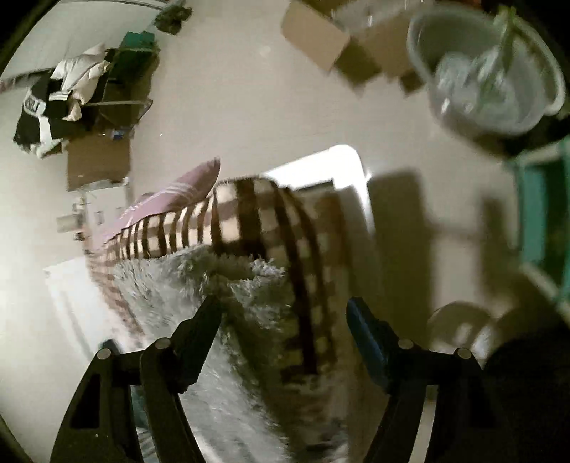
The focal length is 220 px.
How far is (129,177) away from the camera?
5.996 ft

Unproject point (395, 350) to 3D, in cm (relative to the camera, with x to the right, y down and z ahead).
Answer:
(4.2, 4.1, 6.8)

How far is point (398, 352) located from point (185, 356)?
8.0 centimetres

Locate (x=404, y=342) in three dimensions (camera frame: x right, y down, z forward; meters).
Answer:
(0.048, 0.040, 0.071)

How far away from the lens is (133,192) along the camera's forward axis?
1.793 meters

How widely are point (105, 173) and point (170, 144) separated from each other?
3.566 feet

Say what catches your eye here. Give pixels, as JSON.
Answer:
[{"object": "pink striped pillow", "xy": [171, 199]}, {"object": "pants", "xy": [228, 285]}, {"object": "teal rack", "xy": [541, 210]}, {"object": "white basin", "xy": [488, 71]}, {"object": "brown checked cover", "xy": [249, 213]}]

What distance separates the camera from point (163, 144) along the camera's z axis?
4.263ft

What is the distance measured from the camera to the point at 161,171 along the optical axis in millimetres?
1369

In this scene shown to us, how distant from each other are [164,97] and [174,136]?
44.9cm

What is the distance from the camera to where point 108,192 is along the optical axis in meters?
1.643

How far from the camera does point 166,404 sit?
4.3 cm

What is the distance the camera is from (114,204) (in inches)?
66.53

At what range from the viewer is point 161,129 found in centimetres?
129.5
